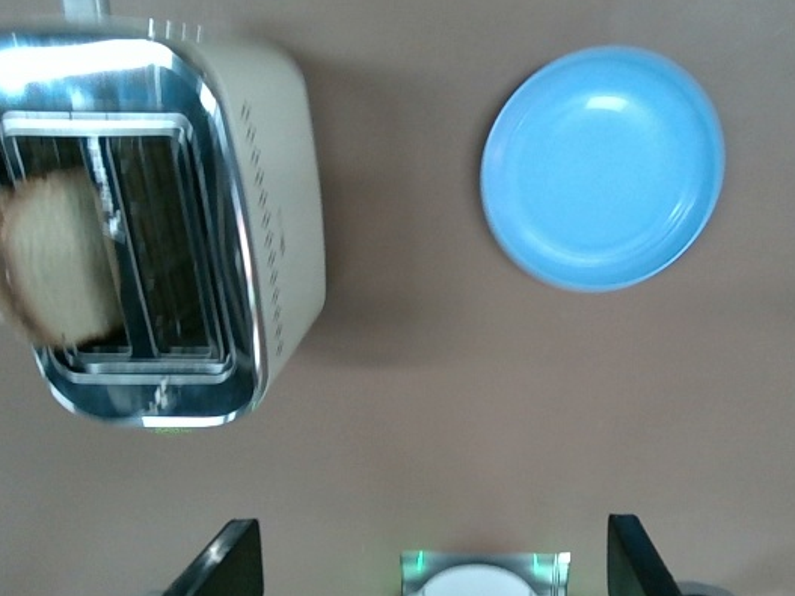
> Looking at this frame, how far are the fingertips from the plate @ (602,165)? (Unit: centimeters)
39.9
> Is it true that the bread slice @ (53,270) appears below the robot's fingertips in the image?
no
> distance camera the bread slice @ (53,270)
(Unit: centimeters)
33.3
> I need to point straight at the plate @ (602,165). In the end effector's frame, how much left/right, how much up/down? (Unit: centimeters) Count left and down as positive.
-11.8, -15.3
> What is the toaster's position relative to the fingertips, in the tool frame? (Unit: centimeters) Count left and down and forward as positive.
14.9, -14.7, 17.0
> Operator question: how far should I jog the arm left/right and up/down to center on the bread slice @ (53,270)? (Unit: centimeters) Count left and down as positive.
23.2, -6.8
